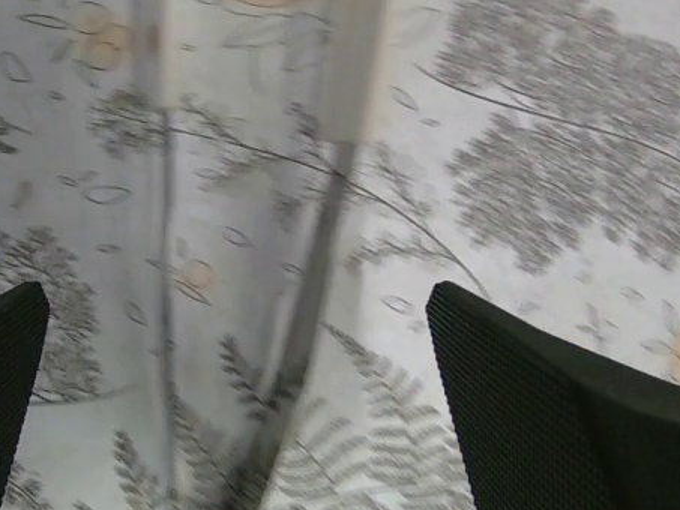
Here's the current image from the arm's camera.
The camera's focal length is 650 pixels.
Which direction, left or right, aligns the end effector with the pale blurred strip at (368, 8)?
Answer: right
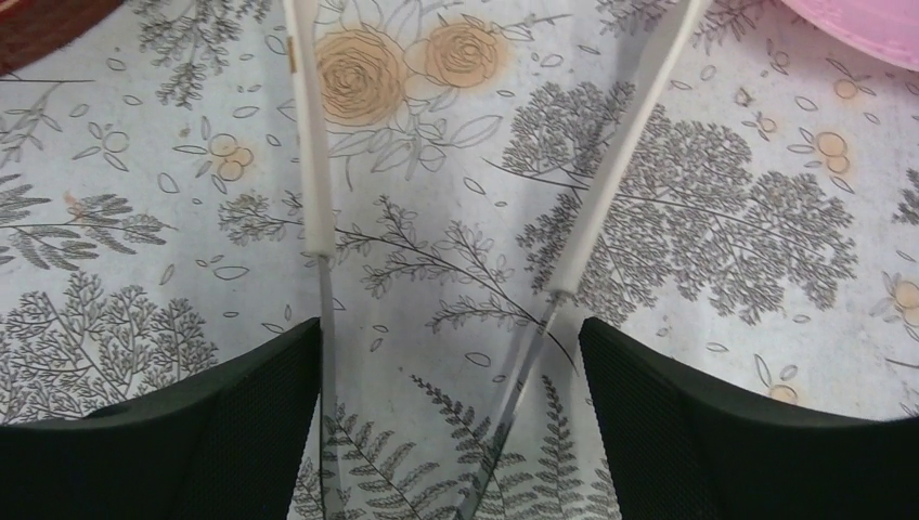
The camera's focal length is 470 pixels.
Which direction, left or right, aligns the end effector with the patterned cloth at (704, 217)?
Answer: right
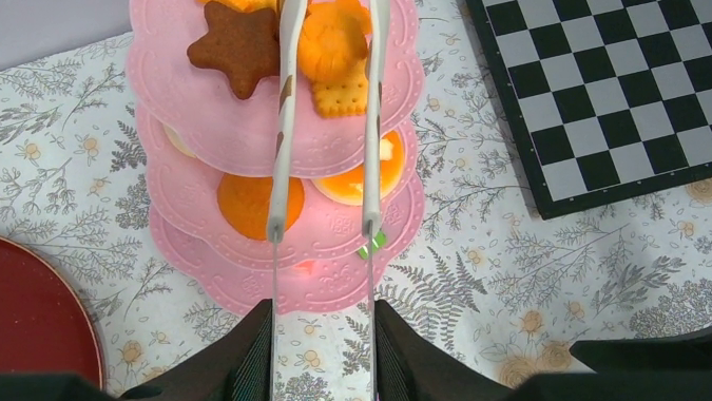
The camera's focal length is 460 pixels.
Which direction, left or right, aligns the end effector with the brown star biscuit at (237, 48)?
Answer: left
